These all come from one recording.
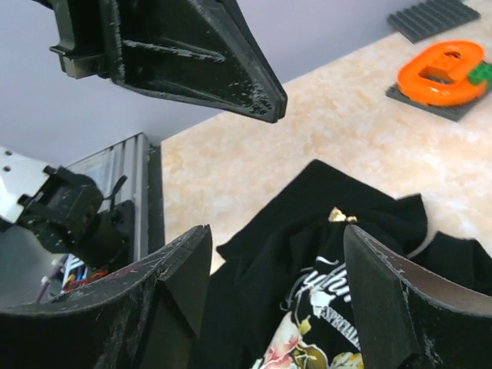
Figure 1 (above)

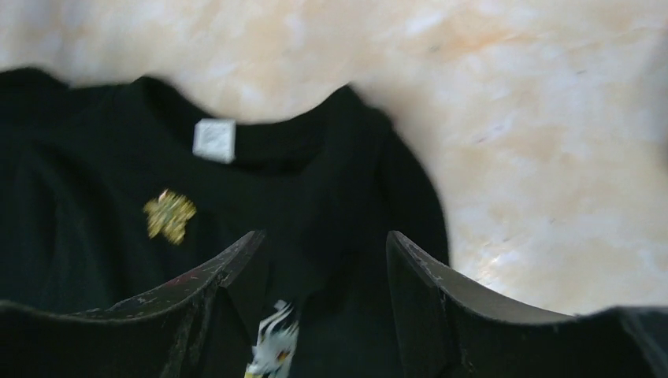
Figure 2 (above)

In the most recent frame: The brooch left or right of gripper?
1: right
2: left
2
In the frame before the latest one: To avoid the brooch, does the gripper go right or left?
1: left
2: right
1
